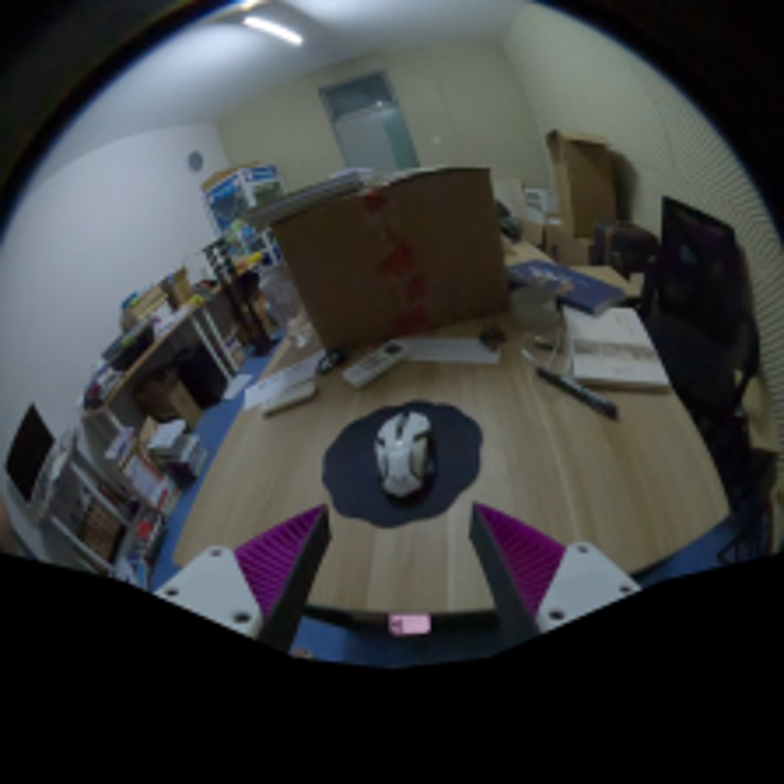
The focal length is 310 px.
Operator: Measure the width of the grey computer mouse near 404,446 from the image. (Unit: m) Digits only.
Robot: 0.062
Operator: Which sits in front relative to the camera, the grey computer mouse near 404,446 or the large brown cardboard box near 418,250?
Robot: grey computer mouse
